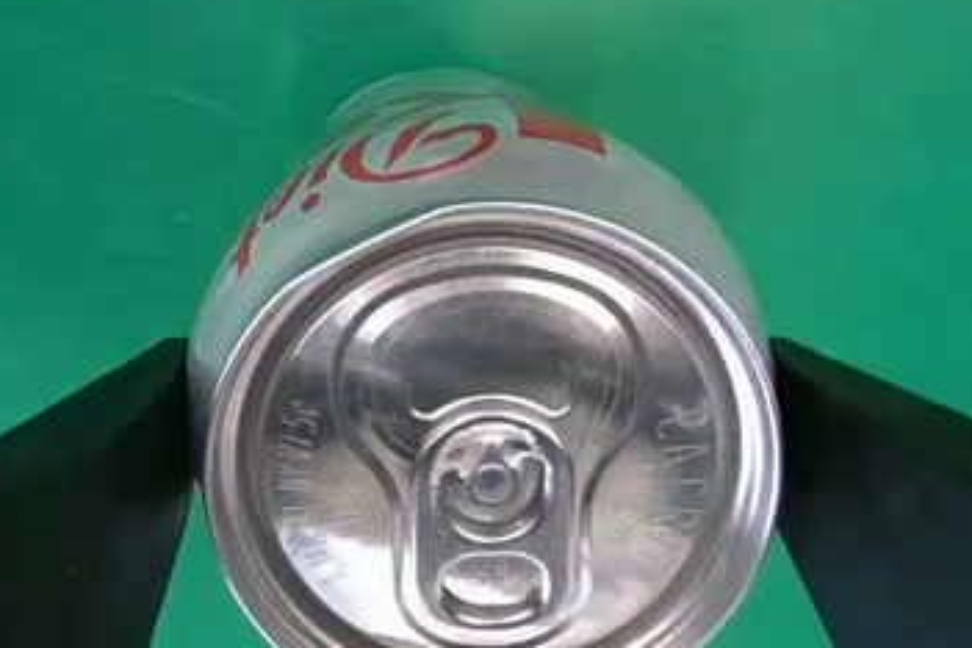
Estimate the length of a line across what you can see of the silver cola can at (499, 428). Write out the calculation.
Real size ~ 6.3 cm
Edges: (217, 280), (756, 564)
Apparent size = sqrt((756 - 217)**2 + (564 - 280)**2) = 609 px
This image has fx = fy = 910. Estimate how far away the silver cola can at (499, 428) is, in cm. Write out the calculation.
Distance = focal length * real size / apparent size = 910 * 6.3 / 609 = 9.4 cm
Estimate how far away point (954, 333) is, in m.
0.232
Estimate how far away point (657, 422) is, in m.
0.090
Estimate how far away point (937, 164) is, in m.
0.217
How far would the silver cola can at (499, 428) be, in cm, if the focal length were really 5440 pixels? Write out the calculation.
Distance = focal length * real size / apparent size = 5440 * 6.3 / 609 = 56.3 cm
